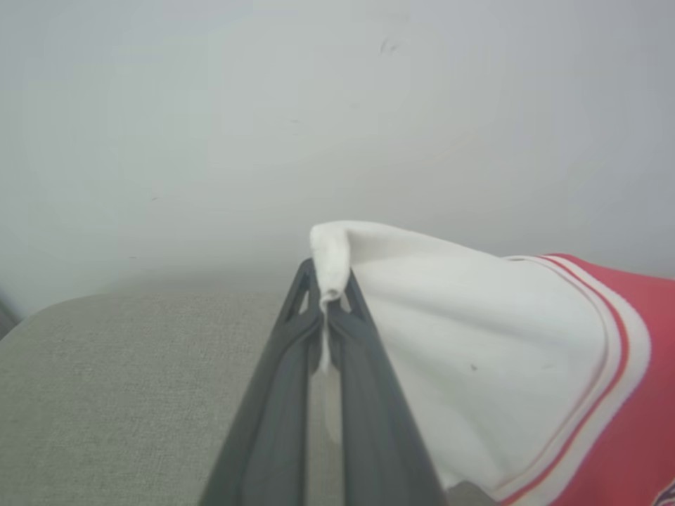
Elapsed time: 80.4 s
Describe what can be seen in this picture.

A dark gripper is pinching the corner of a white and red cloth in front of a grey fabric surface and a pale wall.

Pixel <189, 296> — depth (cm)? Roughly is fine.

It's 41cm away.

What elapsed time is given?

80.4 seconds

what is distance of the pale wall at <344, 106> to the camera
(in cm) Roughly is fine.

43cm from the camera.

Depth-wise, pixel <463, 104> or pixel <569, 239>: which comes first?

Pixel <463, 104>, it seems.

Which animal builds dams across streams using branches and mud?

The beaver

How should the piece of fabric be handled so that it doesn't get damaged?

Grip it firmly but gently and lift it slowly so it doesn't snag or stretch.

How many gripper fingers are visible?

There are two gripper fingers.

